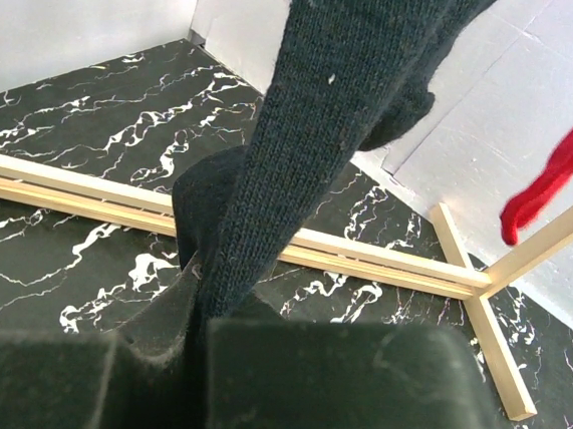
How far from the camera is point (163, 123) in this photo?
1.672 ft

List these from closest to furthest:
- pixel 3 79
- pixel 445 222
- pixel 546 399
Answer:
pixel 3 79, pixel 546 399, pixel 445 222

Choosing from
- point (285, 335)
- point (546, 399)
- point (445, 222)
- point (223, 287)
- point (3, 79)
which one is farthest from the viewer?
point (445, 222)

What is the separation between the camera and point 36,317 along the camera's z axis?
30.7cm

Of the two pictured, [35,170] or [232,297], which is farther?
[35,170]

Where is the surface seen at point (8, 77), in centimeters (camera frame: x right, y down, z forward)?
(-30.8, -15.2, 44.7)

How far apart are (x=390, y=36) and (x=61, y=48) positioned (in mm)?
541

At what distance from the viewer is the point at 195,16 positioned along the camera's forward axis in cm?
68.5

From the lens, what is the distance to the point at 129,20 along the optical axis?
56.5 centimetres

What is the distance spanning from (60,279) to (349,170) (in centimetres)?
40.2

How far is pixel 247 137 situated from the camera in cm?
56.4

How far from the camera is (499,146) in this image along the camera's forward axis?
0.557m

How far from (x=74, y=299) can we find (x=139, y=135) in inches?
8.55

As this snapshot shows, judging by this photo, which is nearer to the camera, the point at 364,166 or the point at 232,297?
the point at 232,297

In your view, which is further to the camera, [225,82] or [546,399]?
[225,82]

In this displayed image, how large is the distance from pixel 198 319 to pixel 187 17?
0.687m

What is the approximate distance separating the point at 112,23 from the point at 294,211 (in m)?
0.571

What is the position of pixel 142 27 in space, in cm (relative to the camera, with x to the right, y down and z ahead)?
(-20.5, -26.7, 59.5)

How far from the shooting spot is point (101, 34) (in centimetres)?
53.7

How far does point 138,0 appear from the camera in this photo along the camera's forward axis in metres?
0.556

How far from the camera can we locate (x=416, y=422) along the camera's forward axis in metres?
0.030

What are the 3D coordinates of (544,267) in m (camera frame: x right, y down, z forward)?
(0.325, 0.067, 0.589)

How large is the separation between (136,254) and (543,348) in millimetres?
479
